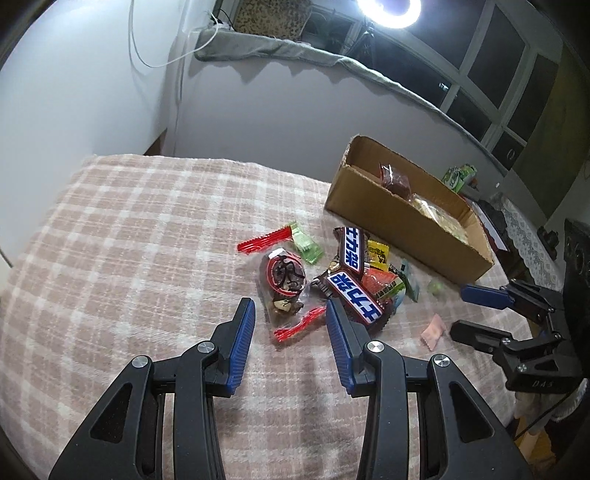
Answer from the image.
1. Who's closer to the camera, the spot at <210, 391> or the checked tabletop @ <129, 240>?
The spot at <210, 391> is in front.
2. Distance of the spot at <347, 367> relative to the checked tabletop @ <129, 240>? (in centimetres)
I'd say 20.0 centimetres.
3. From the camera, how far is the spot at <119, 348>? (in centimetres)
Depth: 11.2 centimetres.
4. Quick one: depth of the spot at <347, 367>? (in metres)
The depth is 0.072 metres.
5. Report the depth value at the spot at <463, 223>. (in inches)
Close to 13.2 inches.
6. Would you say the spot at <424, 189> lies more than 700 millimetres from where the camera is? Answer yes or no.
No
